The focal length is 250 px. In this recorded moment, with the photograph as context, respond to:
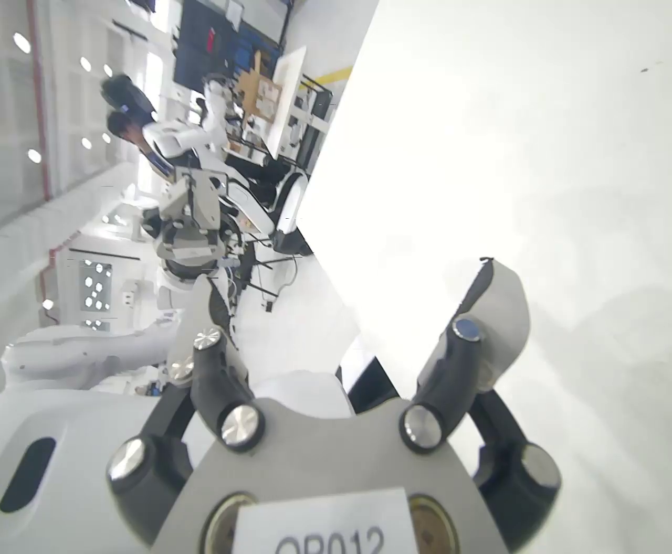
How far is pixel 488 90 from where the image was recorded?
27.0 centimetres

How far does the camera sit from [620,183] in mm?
173

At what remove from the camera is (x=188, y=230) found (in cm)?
25.3

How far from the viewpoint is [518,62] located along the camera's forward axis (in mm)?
246

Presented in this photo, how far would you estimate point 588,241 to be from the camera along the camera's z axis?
0.183 m

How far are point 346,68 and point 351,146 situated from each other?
2102 mm

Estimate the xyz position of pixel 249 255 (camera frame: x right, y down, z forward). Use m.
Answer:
(-1.036, -0.107, 2.730)

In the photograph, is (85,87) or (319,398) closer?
(319,398)

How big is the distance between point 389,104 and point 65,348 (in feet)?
2.423

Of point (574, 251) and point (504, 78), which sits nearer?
point (574, 251)

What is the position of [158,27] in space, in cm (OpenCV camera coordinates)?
(-324.6, -423.3, 415.6)

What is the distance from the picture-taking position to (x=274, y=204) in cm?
206.8

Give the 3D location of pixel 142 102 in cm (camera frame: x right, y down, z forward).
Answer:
(-117.0, -95.4, 137.6)

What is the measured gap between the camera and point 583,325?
17.7 cm

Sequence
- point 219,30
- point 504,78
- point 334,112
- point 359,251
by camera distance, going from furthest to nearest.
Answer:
point 219,30 → point 334,112 → point 359,251 → point 504,78

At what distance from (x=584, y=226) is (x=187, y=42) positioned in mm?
5559

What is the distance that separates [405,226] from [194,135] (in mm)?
1652

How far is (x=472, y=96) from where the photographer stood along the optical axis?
11.24 inches

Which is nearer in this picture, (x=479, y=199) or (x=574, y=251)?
(x=574, y=251)

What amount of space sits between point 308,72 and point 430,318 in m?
3.592

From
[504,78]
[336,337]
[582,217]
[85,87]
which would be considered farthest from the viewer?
[85,87]

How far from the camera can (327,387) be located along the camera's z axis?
536 millimetres

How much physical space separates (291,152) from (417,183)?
3.186 meters
